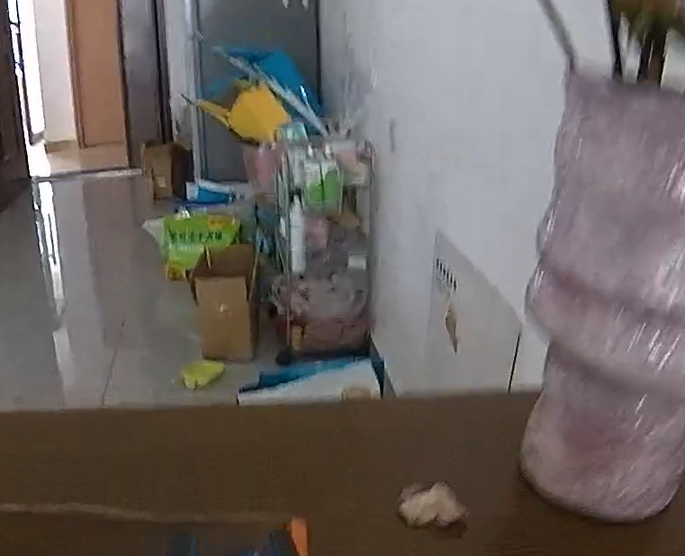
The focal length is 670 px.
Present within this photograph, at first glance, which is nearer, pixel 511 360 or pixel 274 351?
pixel 511 360

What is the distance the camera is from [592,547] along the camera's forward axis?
0.340m

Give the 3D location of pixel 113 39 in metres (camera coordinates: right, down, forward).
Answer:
(-1.535, -1.745, 4.361)

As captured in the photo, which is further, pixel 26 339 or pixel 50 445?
pixel 26 339

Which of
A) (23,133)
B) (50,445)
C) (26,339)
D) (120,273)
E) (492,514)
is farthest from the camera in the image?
(23,133)

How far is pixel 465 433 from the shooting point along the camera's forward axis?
44.1cm

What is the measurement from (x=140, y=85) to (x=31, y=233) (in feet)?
4.780

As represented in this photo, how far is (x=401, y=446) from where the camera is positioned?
0.422m

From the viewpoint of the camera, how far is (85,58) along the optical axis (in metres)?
4.383

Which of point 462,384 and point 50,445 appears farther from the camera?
point 462,384

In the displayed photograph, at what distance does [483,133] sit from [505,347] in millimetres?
373

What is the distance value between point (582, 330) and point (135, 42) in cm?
445.4

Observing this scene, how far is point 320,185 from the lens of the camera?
1.862 meters

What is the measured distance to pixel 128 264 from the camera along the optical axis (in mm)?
2914

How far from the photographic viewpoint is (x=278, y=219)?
2.134 m

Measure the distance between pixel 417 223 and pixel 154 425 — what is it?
3.890 feet

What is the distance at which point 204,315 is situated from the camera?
2.004 meters

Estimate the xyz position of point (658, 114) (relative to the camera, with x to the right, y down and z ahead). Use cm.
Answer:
(14.7, -7.9, 27.9)

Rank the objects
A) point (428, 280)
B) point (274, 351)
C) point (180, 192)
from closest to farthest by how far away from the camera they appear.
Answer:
point (428, 280), point (274, 351), point (180, 192)

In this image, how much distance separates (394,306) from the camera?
1.736m

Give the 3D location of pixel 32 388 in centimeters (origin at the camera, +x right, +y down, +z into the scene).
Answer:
(-97.8, 33.5, 194.8)

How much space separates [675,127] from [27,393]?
2.040 metres

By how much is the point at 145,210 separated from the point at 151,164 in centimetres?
38.1
